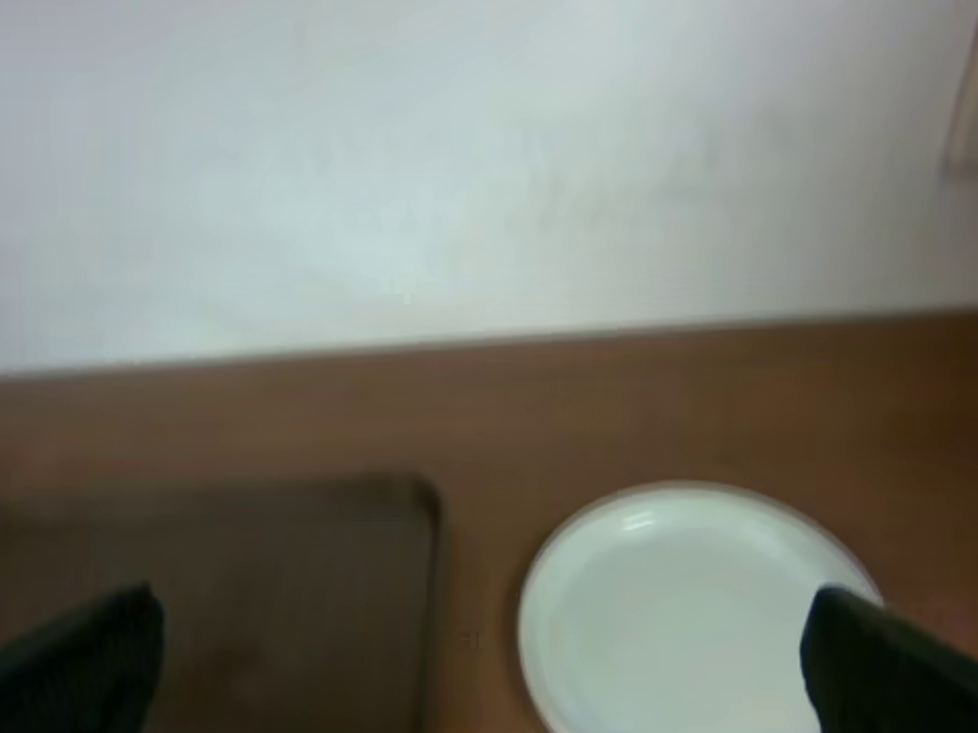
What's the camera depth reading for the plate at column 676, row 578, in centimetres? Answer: About 39.9 cm.
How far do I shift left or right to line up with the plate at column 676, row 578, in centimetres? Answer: That's 11.6 cm right.
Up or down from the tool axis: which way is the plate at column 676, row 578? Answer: It's down.
